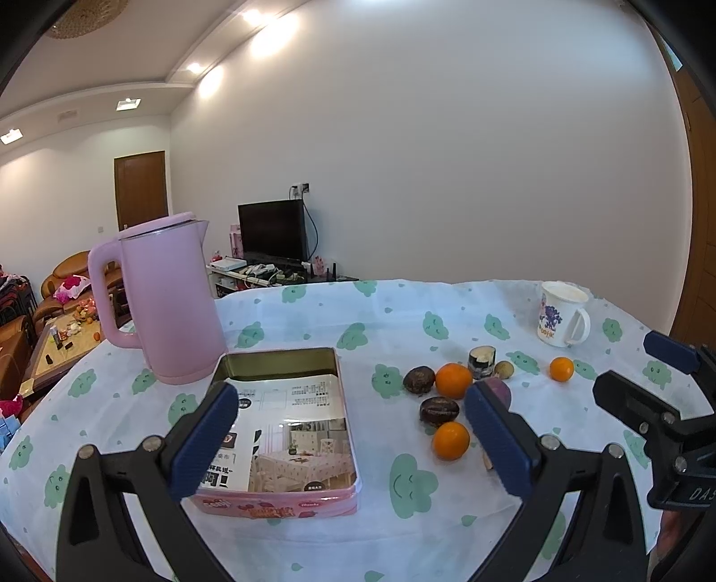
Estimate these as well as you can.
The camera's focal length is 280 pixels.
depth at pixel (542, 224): 1.04 m
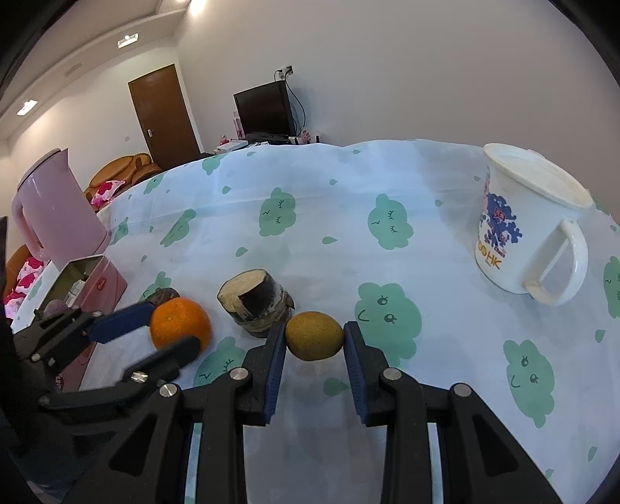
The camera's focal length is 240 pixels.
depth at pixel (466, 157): 0.21 m
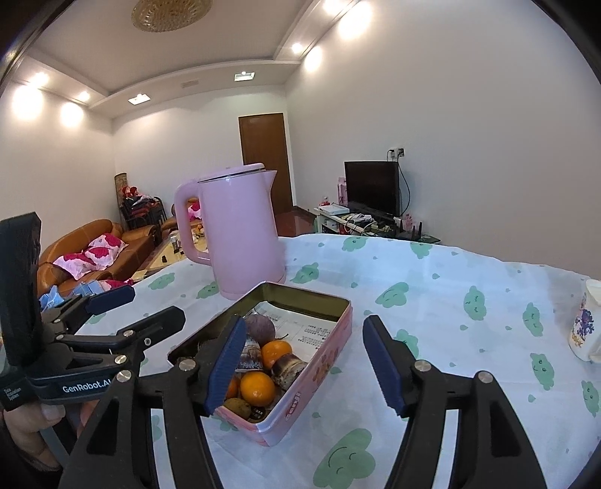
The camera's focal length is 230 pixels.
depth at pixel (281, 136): 4.01 m
